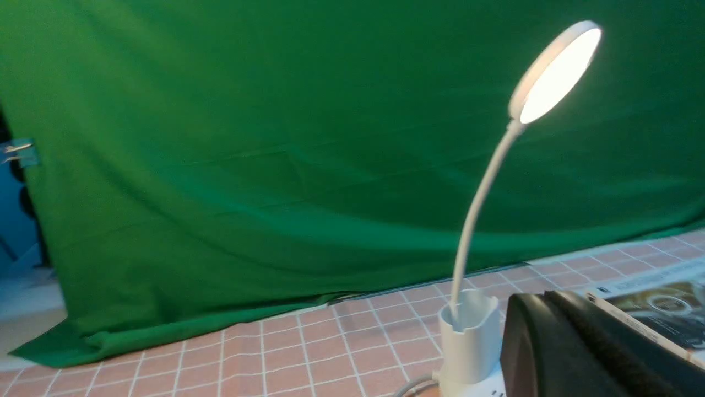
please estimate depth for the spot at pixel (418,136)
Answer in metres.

0.622 metres

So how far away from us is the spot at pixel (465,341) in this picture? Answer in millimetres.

409 millimetres

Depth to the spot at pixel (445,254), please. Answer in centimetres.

65.2 centimetres

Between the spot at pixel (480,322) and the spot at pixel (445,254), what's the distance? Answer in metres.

0.204 metres

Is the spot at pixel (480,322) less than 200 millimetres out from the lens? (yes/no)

No

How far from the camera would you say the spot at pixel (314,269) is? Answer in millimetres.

627 millimetres

